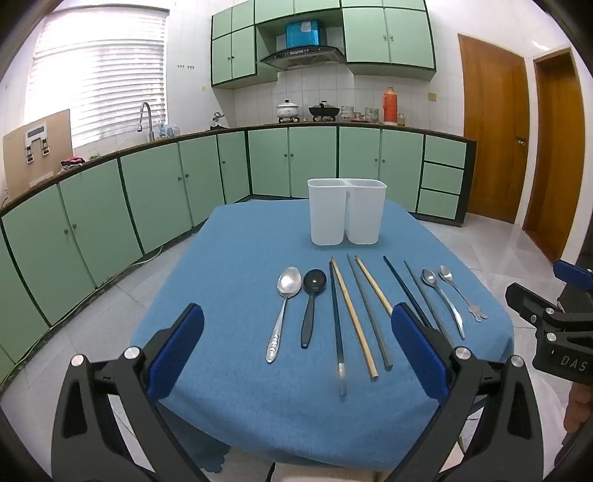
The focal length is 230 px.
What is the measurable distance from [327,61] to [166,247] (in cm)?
235.4

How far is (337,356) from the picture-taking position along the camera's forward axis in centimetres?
23.3

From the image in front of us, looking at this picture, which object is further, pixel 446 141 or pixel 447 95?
pixel 447 95

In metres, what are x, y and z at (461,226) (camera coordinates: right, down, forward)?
(1.497, -0.162, 1.688)

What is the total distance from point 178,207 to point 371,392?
1.689 metres

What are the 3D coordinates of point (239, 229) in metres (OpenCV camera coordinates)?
(-0.141, -0.035, 0.534)

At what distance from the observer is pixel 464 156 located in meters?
1.371

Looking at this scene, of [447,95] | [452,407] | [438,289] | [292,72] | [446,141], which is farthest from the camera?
[292,72]

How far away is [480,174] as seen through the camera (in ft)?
5.797

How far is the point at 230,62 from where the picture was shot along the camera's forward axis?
1825 millimetres

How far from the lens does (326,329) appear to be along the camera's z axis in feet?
0.886

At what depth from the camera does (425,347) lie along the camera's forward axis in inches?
2.87

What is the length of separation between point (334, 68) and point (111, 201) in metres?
2.369

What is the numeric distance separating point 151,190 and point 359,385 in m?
1.577

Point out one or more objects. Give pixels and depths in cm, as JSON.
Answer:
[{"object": "black spoon", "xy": [310, 304], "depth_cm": 30.0}, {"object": "white two-compartment holder", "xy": [347, 211], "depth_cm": 43.2}, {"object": "large silver spoon", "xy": [284, 312], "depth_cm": 29.6}, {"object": "blue-clothed table", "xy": [241, 267], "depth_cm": 39.5}, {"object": "counter", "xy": [259, 128], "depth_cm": 200.0}]

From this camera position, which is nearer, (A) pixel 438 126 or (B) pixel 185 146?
(B) pixel 185 146

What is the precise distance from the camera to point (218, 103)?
224.3 centimetres

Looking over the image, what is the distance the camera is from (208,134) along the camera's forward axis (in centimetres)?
163.2
